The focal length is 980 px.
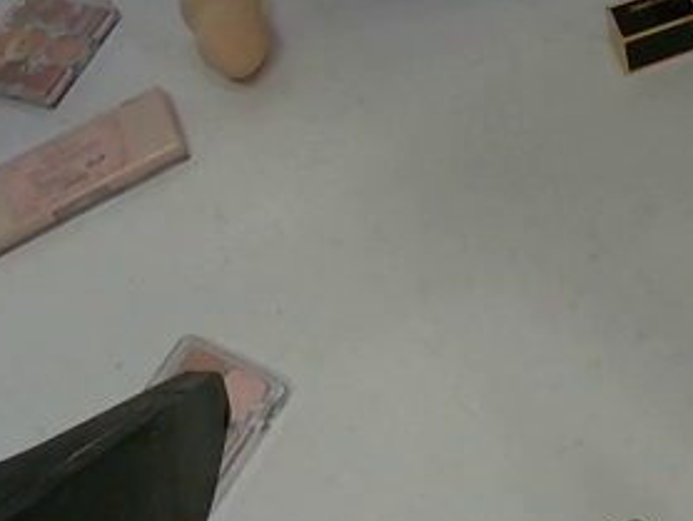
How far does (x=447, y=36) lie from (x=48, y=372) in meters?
0.233

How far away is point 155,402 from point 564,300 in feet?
0.868

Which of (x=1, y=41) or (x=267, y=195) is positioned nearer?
(x=267, y=195)

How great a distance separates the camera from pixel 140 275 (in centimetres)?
45.3

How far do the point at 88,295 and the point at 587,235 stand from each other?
0.222 metres

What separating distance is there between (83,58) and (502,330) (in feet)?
0.929

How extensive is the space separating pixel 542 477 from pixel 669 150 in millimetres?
148

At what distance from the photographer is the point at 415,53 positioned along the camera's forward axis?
466 millimetres

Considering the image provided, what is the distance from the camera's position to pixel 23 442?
1.403 ft

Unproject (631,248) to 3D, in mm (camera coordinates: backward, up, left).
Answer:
(-375, 5, -113)

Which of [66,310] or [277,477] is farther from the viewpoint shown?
[66,310]

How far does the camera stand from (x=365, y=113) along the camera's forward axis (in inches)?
18.00

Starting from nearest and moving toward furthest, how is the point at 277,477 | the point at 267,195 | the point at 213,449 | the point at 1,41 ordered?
1. the point at 213,449
2. the point at 277,477
3. the point at 267,195
4. the point at 1,41

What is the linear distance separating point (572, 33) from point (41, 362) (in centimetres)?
27.5

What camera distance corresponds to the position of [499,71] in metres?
0.444

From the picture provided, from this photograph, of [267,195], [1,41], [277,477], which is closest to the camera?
[277,477]

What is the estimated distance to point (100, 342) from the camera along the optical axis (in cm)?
44.1

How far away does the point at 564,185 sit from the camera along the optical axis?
401mm

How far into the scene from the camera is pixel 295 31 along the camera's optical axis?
50.0 cm

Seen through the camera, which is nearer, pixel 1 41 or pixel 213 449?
pixel 213 449

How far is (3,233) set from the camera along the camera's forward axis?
19.11 inches

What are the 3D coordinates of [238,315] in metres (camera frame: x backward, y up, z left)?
(-0.424, -0.023, 0.044)

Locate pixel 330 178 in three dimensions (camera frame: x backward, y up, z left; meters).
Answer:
(-0.445, 0.036, 0.006)
